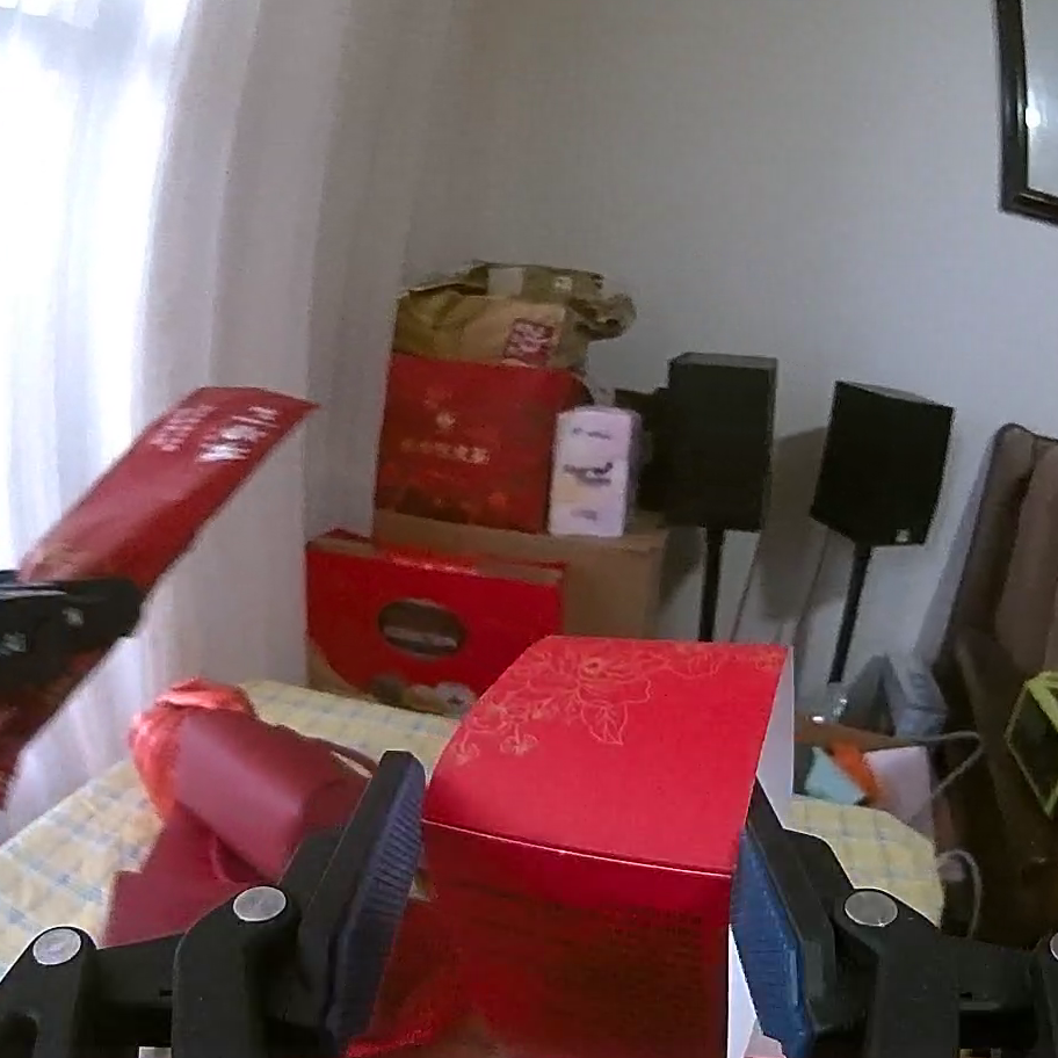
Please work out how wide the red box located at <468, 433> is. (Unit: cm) about 22.9 cm
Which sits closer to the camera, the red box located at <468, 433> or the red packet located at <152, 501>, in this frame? the red packet
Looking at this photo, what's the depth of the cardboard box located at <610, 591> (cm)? about 89.8 cm
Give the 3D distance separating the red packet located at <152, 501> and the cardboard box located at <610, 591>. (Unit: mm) about 701 mm
